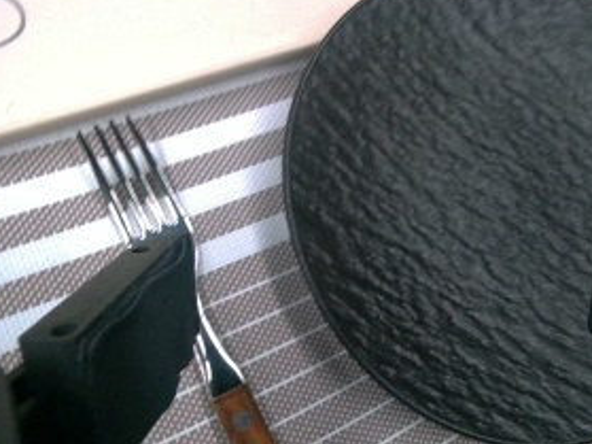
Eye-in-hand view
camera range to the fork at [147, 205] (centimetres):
18.4
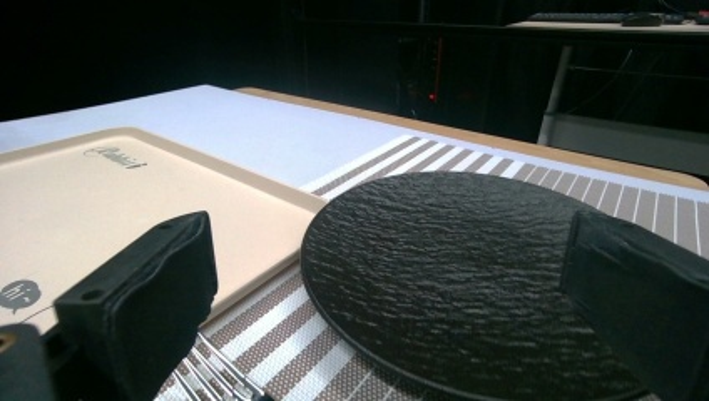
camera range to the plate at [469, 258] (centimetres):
23.3
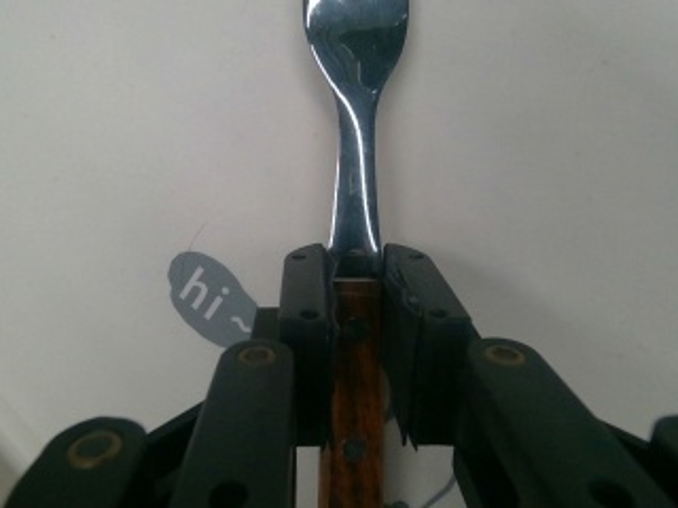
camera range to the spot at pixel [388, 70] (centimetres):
9.5
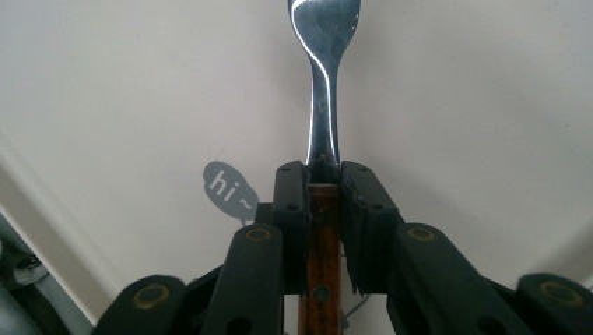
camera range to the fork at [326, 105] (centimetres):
9.4
